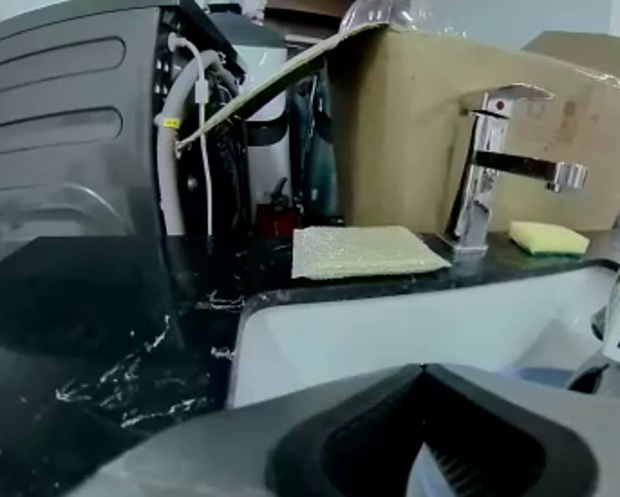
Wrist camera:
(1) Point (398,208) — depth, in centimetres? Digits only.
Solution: 31.5
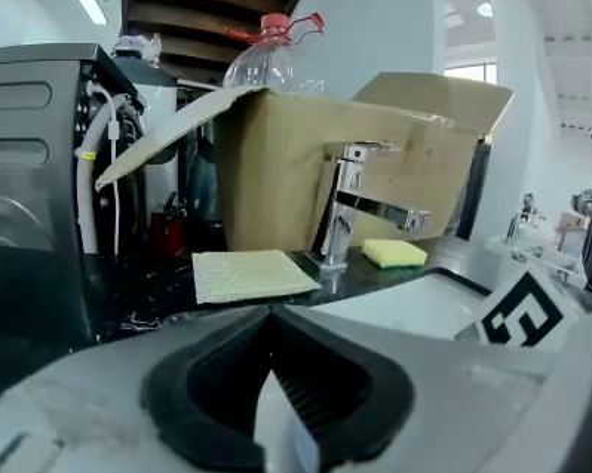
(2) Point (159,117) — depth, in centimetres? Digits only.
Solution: 83.5
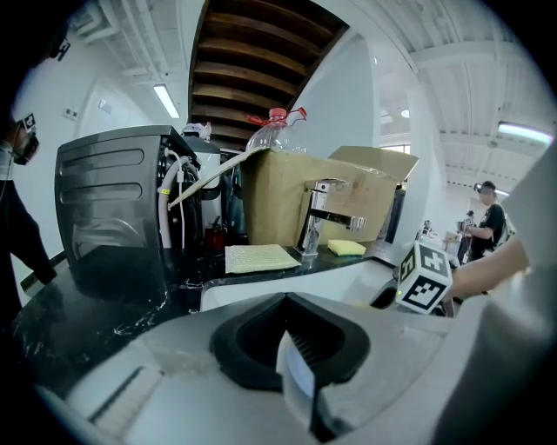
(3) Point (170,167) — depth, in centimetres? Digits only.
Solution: 31.4
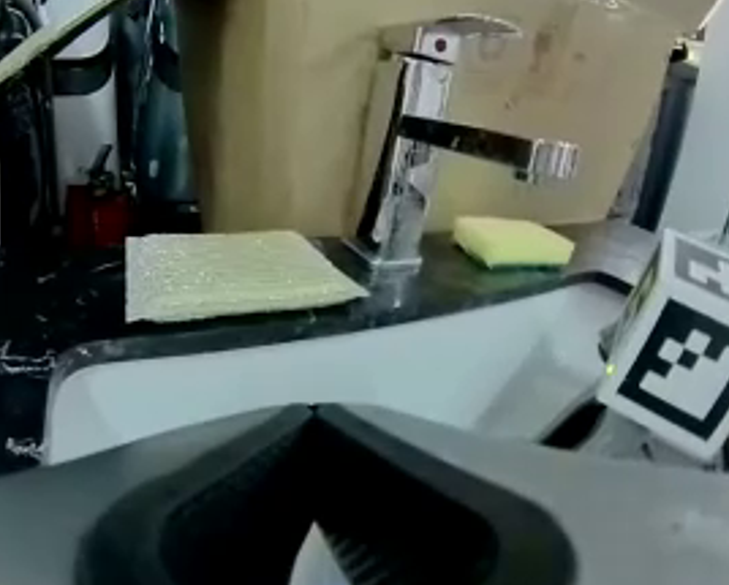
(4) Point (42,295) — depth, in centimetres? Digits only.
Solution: 18.0
